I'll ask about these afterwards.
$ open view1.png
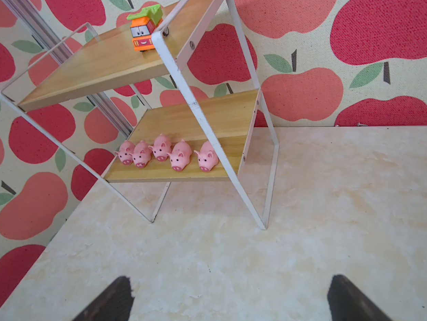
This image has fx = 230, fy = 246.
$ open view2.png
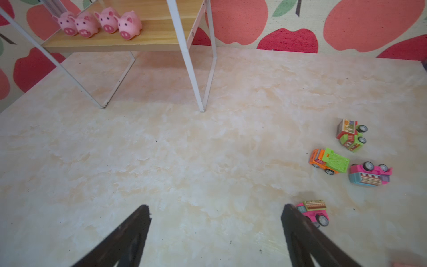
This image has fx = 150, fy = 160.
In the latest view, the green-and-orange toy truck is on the right.
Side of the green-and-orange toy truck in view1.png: left.
